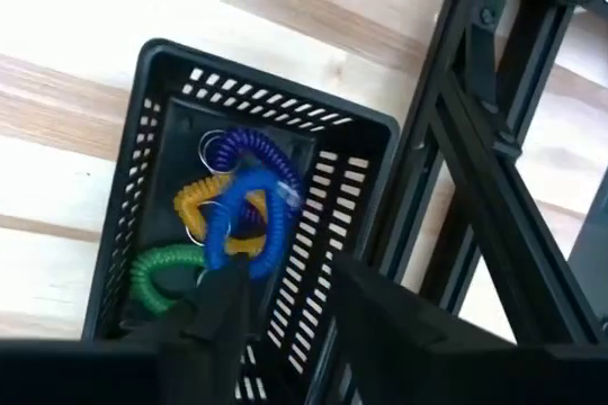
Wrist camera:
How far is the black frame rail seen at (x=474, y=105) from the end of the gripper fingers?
14.1 centimeters
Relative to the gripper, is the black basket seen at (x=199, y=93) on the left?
yes
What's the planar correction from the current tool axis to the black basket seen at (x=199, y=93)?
left: 3.6 centimeters, then up: 4.4 centimeters
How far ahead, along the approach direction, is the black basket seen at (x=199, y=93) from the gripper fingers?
7.8 centimeters
